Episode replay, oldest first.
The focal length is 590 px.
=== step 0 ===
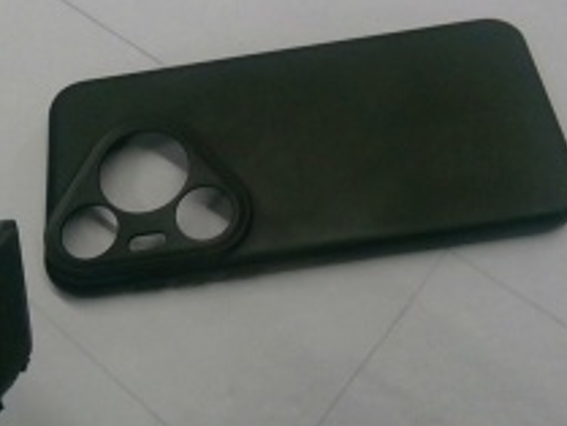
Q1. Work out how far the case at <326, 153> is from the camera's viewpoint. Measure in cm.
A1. 18.9 cm

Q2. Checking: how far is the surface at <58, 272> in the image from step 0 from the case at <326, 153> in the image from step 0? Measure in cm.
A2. 9.1 cm

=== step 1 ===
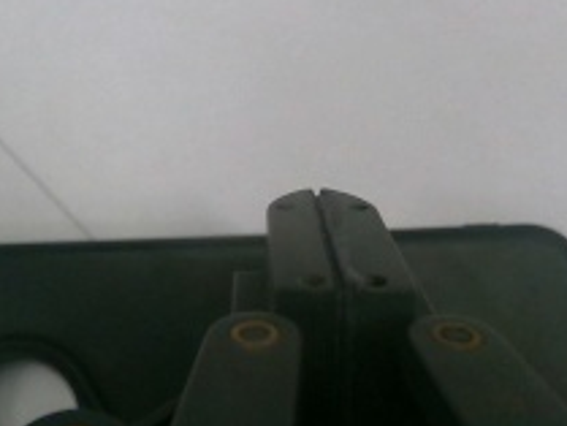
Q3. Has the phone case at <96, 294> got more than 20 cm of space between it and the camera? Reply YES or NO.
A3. NO

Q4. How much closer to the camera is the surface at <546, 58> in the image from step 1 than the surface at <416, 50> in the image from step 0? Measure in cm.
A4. 4.6 cm

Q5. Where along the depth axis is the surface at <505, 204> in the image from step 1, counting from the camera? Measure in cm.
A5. 15.0 cm

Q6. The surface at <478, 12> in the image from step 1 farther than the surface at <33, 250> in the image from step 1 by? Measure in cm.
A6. 2.1 cm

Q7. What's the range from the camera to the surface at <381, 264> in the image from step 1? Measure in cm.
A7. 8.3 cm

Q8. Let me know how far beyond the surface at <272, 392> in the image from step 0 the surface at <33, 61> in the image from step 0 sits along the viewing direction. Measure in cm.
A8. 5.3 cm

